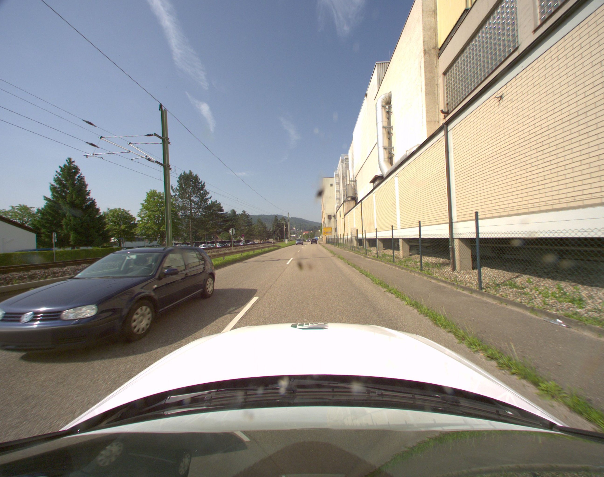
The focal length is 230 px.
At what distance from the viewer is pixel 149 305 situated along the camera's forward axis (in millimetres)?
3989

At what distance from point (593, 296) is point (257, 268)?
1139 centimetres

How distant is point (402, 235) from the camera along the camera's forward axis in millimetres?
12109

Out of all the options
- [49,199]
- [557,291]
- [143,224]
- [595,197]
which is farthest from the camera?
[143,224]

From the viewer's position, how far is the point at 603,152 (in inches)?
138

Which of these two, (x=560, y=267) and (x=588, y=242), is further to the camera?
(x=560, y=267)

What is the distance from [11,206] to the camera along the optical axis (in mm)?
40034

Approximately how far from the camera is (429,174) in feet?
29.2

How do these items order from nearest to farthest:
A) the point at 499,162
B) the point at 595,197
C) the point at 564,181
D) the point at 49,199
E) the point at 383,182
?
the point at 595,197
the point at 564,181
the point at 499,162
the point at 383,182
the point at 49,199

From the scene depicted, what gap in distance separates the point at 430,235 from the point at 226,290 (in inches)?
311

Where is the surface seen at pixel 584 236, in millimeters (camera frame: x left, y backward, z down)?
(-4669, -3788, -20)

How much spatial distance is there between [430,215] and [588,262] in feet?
13.8

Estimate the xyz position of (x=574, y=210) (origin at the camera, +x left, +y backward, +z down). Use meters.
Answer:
(-4.67, -3.94, -0.47)

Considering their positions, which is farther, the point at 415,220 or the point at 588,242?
the point at 415,220

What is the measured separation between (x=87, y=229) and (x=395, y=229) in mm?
39436

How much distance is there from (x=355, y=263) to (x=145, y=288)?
10600mm

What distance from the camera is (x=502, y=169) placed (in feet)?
17.8

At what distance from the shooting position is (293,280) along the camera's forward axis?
8.35 metres

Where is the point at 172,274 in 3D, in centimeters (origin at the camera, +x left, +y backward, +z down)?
(279, -473, 77)

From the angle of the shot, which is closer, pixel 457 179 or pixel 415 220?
pixel 457 179

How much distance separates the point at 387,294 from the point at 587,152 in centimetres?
451

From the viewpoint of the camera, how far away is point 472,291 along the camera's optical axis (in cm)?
543

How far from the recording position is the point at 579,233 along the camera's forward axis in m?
3.88
